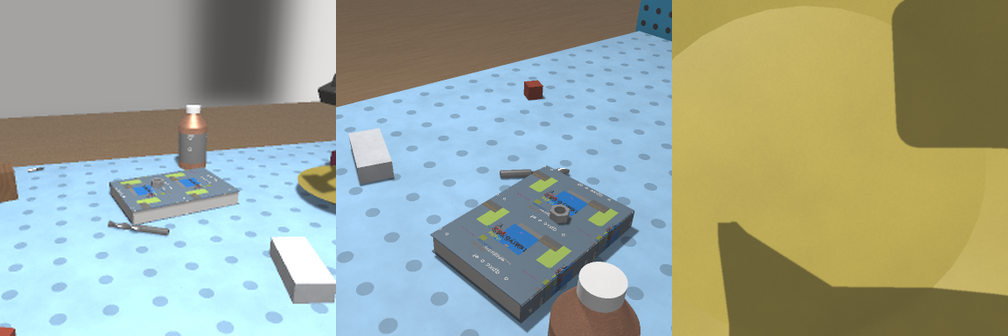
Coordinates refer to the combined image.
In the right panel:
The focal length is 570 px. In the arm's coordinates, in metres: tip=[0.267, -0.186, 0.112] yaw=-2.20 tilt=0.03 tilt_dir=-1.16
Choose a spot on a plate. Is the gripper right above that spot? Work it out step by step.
Plate: pixel (778, 165)
Going straight down, the gripper lands at: (809, 172)
Offset right in the image ≈ -0.010 m
Offset up in the image ≈ 0.002 m
Image right, in the arm's axes = (cos(yaw), sin(yaw)) = (cos(-2.20), sin(-2.20)) = (-0.589, -0.808)
Image up, in the arm's axes = (-sin(yaw), cos(yaw)) = (0.808, -0.589)
Move = offset right · image right + offset up · image up = -0.010 · (-0.589, -0.808) + 0.002 · (0.808, -0.589) = (0.008, 0.007) m
Goal = tip + move = (0.267, -0.186) + (0.008, 0.007) = (0.275, -0.179) m
Length of the move = √(0.008² + 0.007²) = 0.011 m
Lined up (within 0.02 m)? 0.011 < 0.02, so yes
